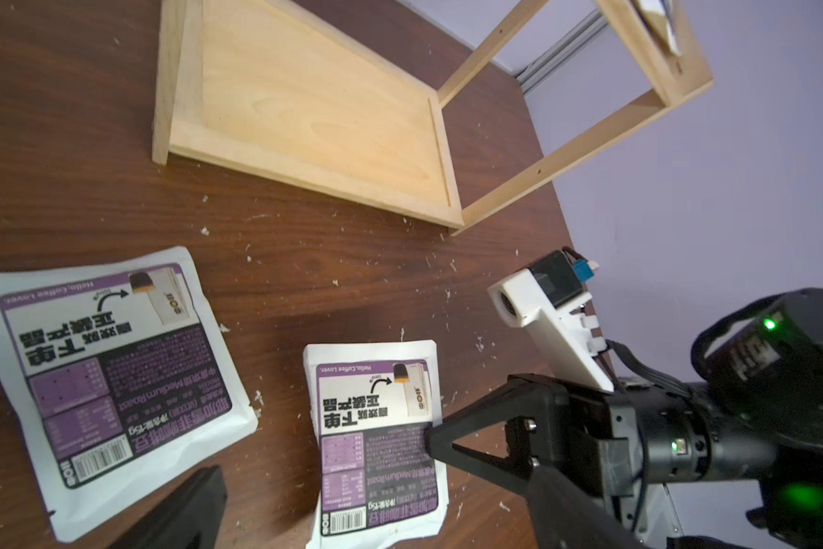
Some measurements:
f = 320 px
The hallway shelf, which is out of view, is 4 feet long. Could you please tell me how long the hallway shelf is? The hallway shelf is 4 feet long.
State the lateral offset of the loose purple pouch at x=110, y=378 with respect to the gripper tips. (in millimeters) Centering the tool tip on the loose purple pouch at x=110, y=378 calls for a sideways translation of 138 mm left.
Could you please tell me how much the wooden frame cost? I'm sorry, but the photo can't show what the wooden frame cost.
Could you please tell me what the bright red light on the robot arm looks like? The light glowing on the robot arm is actually green, not red.
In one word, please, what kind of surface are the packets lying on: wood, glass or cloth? Wood
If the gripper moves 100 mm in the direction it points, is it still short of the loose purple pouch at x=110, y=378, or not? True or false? false
